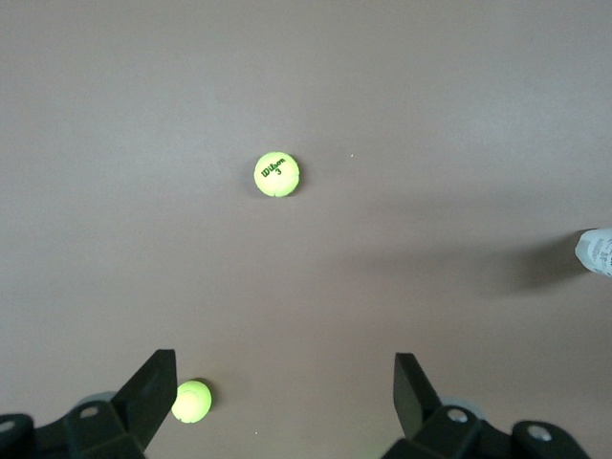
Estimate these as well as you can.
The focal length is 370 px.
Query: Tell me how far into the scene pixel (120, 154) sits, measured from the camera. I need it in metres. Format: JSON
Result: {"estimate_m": 0.609}
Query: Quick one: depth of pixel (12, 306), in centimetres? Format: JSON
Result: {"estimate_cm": 65.8}
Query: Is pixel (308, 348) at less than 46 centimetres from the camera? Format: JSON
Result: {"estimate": false}
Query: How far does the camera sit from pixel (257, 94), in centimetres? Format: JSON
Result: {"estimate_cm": 58.9}
